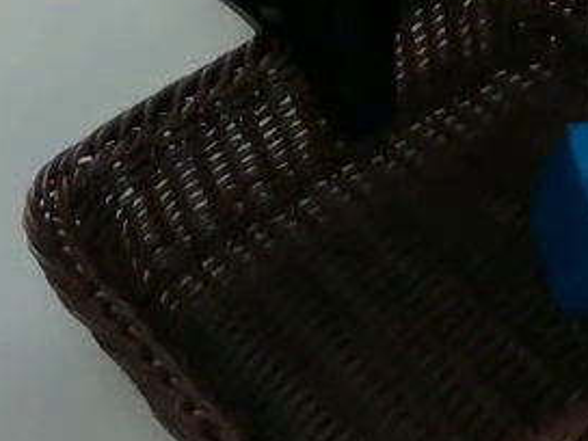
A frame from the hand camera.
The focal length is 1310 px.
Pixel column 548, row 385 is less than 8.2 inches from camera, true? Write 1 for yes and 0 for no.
0
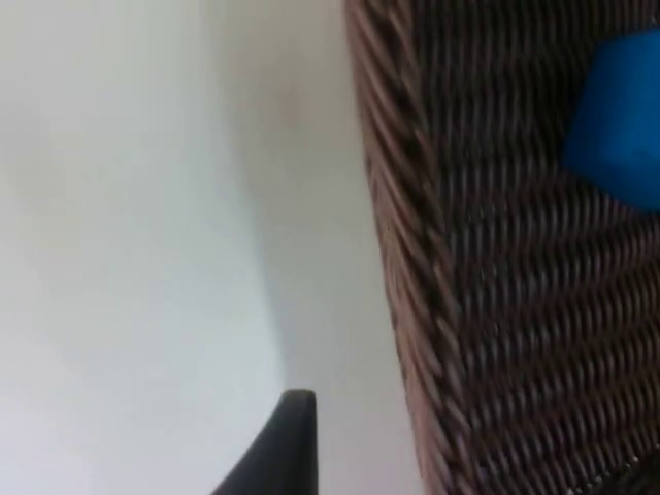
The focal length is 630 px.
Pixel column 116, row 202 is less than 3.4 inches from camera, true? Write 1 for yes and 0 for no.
0
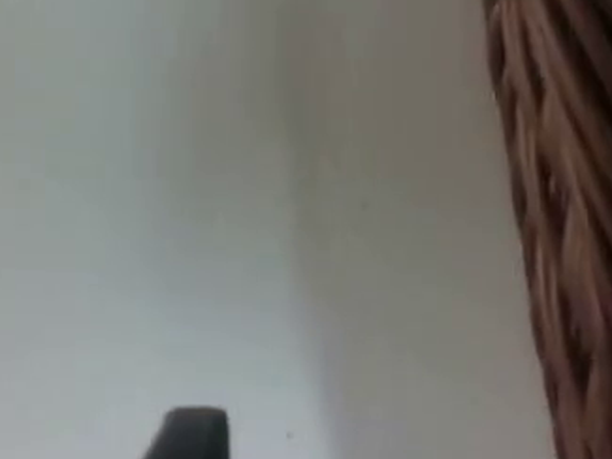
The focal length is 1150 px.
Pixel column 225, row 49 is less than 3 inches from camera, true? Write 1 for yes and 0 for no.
0
